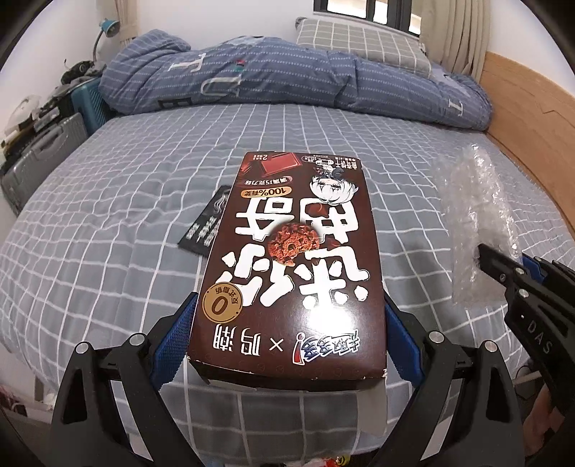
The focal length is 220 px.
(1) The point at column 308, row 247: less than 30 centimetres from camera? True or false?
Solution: True
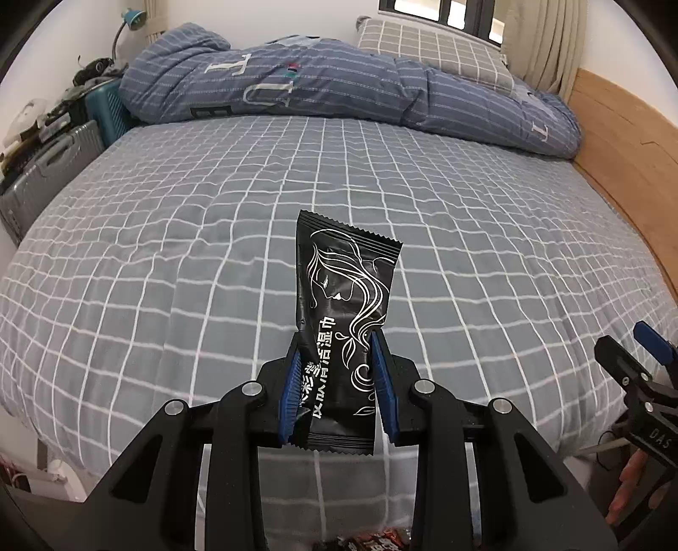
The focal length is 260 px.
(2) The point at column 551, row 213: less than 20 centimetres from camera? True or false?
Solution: False
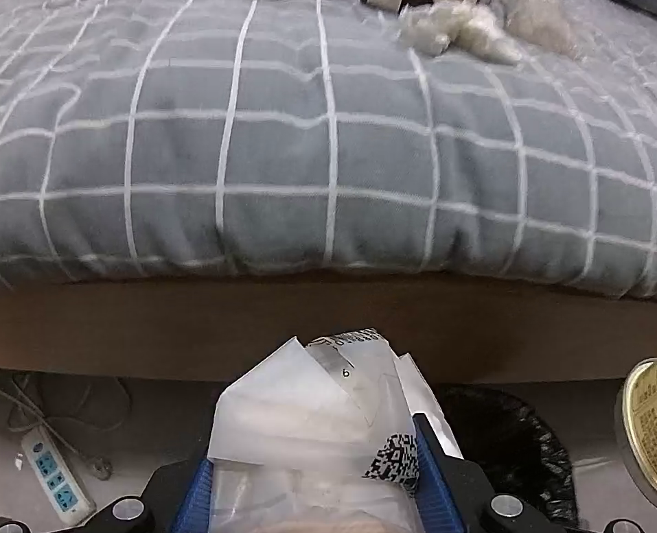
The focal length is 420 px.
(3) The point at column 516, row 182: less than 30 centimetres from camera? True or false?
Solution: True
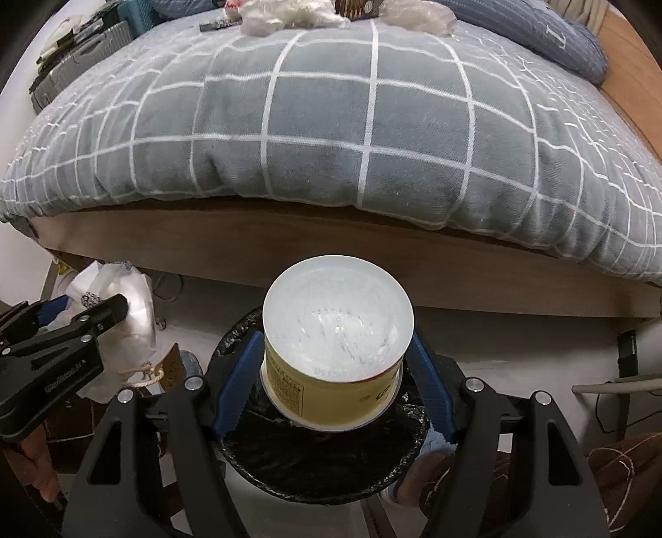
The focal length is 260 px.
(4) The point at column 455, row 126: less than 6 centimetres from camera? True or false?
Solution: False
